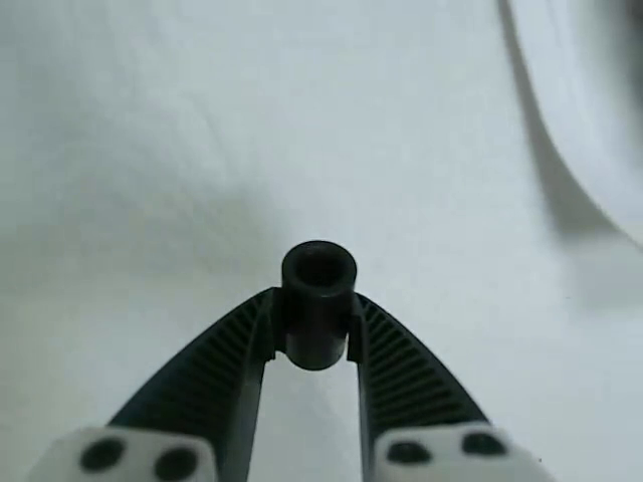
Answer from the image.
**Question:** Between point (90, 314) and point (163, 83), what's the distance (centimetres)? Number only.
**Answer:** 9.1

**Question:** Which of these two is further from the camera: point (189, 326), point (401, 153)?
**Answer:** point (189, 326)

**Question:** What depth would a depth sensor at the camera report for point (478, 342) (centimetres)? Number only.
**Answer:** 17.2

